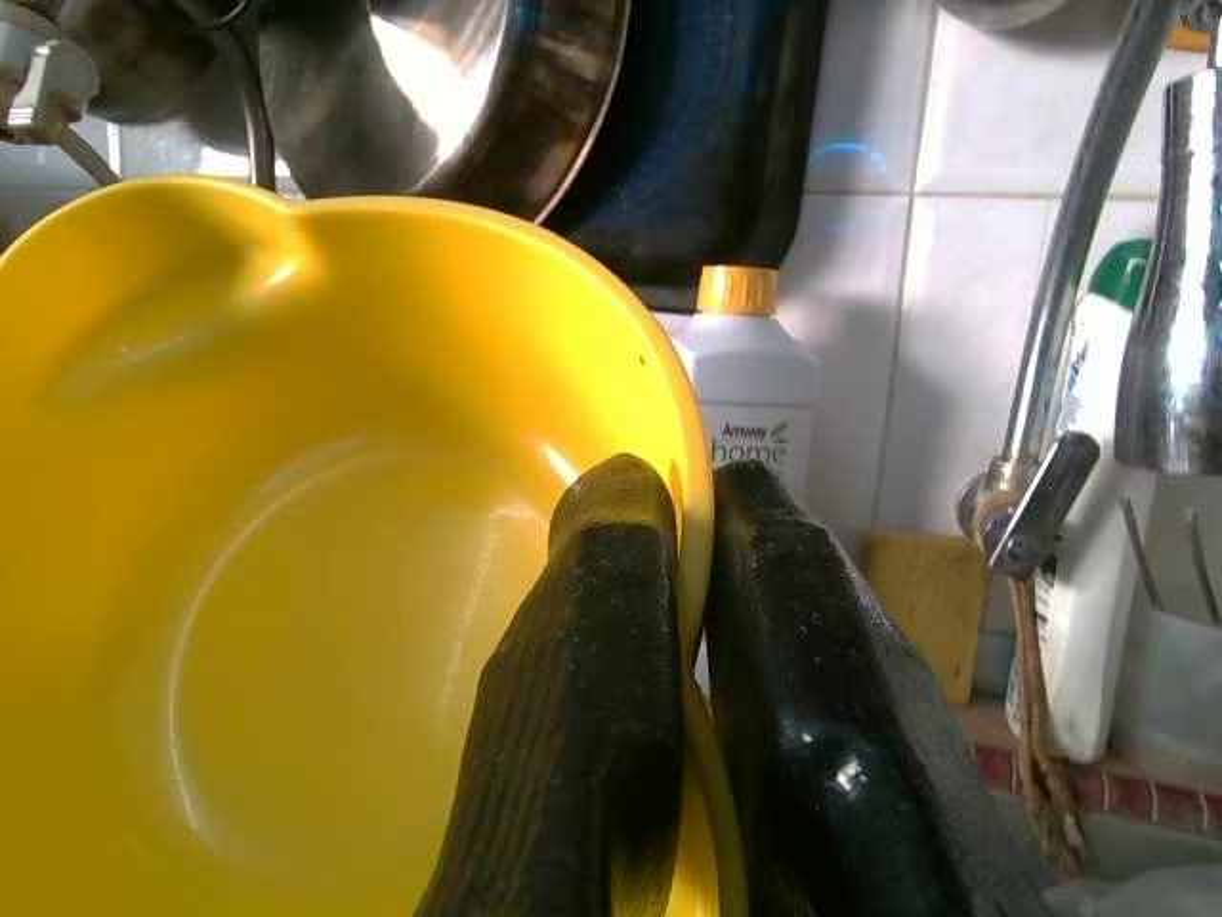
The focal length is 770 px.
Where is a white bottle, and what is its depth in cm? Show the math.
Location: (1089, 577)
Edges: (1065, 756), (1134, 240)
Span in the image = sqrt((1134 - 1065)^2 + (756 - 240)^2) = 521 px
Physical span ≈ 24.1 cm
Depth = focal length * physical span / span in the image = 770 * 24.1 / 521 = 35.6 cm
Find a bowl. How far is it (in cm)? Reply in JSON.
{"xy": [298, 428], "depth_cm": 15.2}
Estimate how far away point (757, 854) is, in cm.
6.2
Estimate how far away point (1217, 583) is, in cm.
34.2
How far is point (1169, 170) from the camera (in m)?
0.229
